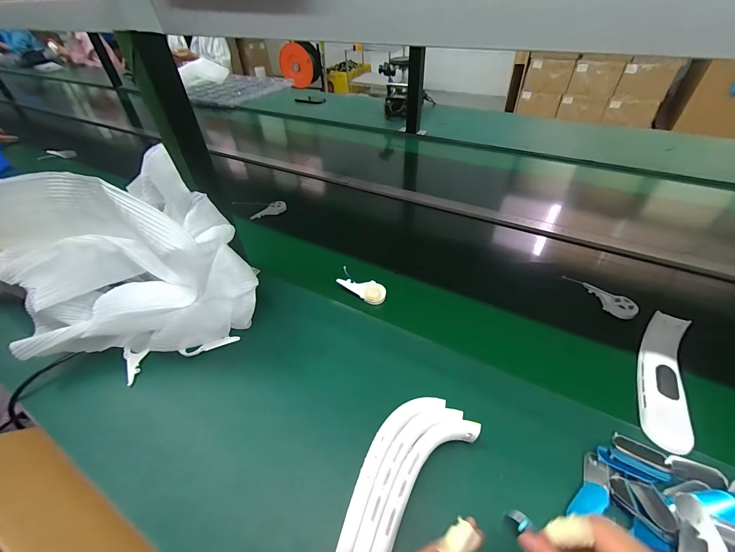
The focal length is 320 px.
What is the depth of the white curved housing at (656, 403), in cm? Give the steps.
Opposite edges: (662, 313), (666, 451)
Physical size ≈ 18.9 cm
Apparent size = sqrt((666 - 662)^2 + (451 - 313)^2) = 138 px
Depth = focal length * physical size / apparent size = 320 * 18.9 / 138 = 43.8 cm
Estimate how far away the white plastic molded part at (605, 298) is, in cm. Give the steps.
Opposite edges: (561, 276), (637, 314)
Physical size ≈ 15.6 cm
Apparent size = sqrt((637 - 561)^2 + (314 - 276)^2) = 85 px
Depth = focal length * physical size / apparent size = 320 * 15.6 / 85 = 58.7 cm
